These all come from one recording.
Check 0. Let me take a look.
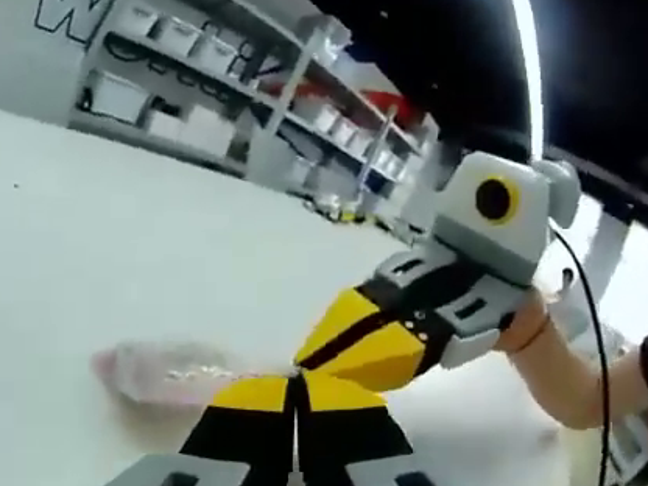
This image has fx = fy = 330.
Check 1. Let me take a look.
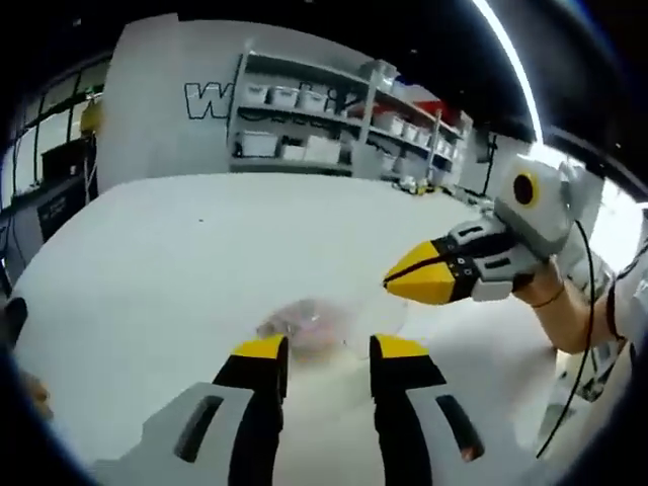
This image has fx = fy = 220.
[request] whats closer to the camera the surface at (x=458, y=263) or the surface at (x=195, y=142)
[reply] surface at (x=458, y=263)
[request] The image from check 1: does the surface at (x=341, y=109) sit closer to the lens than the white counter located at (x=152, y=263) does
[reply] nope
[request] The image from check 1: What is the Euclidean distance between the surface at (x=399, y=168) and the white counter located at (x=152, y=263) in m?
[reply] 2.71
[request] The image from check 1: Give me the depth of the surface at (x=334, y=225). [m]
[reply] 0.49
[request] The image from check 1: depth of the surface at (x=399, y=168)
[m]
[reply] 2.49
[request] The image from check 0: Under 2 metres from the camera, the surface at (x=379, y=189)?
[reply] nope
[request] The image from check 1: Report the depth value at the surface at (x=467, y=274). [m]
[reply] 0.14
